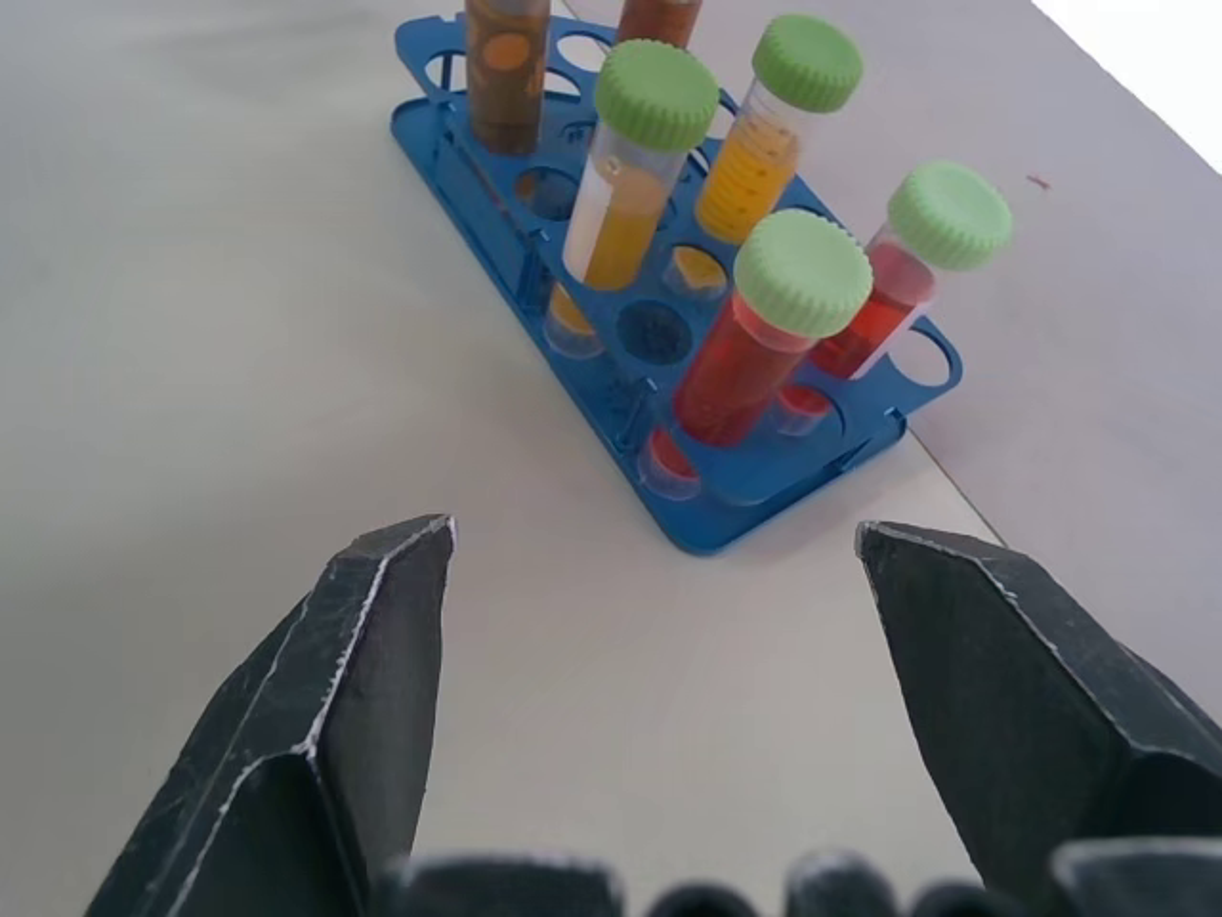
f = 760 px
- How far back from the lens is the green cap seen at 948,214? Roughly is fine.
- 22 cm.
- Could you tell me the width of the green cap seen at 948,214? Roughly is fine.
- 3 cm.
